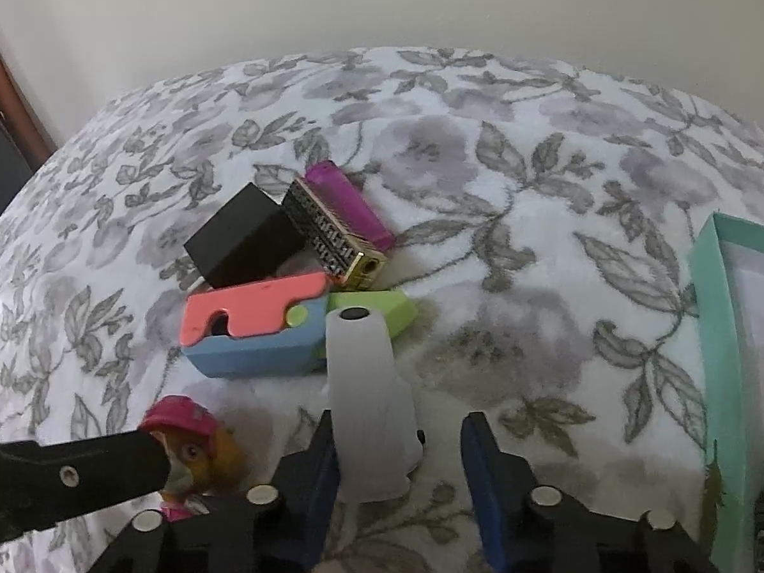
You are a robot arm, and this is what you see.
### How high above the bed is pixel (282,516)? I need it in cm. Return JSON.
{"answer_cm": 6.2}

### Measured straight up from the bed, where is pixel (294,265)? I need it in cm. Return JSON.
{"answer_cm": 0.0}

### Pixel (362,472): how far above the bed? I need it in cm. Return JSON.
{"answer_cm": 3.0}

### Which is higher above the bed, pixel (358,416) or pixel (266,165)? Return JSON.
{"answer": "pixel (358,416)"}

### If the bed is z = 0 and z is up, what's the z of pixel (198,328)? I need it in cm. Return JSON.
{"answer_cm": 2.0}

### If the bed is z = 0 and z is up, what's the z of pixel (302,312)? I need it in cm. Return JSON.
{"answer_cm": 1.7}

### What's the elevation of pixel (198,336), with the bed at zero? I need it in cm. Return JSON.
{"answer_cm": 2.0}

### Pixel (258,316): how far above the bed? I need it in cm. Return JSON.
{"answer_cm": 1.9}

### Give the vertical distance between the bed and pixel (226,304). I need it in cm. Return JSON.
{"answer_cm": 2.0}

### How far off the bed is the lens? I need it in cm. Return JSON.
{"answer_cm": 14.2}

